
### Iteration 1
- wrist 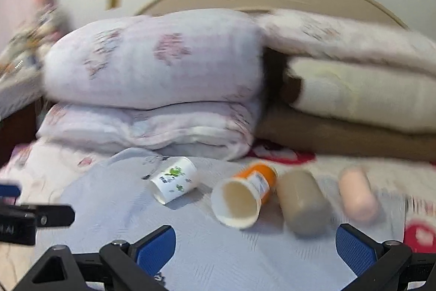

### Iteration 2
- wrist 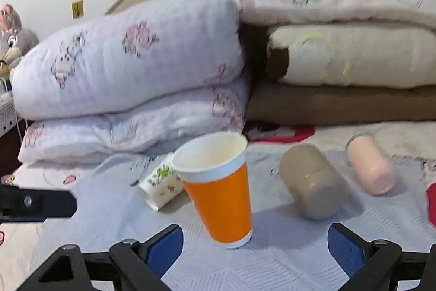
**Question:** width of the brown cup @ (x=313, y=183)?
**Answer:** 0.07 m

